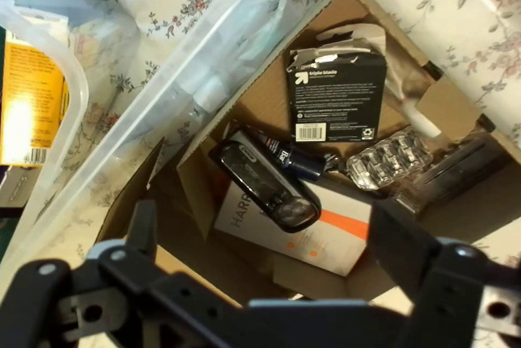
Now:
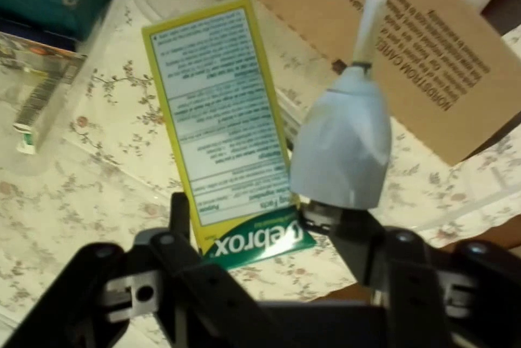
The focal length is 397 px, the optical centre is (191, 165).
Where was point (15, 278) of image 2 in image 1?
out of view
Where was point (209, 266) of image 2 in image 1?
on the gripper
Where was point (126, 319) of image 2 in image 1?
on the gripper
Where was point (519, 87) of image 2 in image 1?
out of view
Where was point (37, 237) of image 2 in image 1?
out of view
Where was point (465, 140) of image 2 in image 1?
out of view
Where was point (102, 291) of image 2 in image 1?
on the gripper
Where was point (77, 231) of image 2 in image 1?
out of view
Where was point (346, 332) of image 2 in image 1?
on the gripper
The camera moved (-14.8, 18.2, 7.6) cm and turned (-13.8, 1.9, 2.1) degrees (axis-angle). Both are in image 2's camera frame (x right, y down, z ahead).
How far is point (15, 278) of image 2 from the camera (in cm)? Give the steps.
In image 1: out of view, so can't triangulate
Depth by eye: about 104.7 cm
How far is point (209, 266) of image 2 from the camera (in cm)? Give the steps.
In image 1: it moves with the camera, so can't triangulate
Depth by eye: about 10.1 cm
